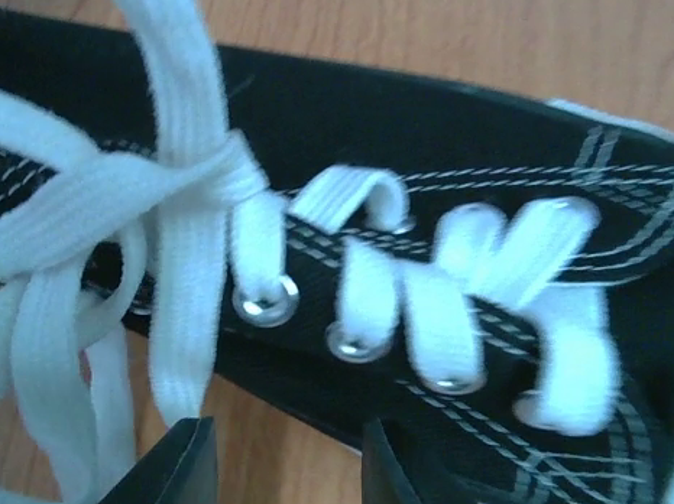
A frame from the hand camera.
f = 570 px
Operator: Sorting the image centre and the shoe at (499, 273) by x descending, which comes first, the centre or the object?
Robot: the object
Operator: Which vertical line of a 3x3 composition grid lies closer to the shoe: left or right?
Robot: right
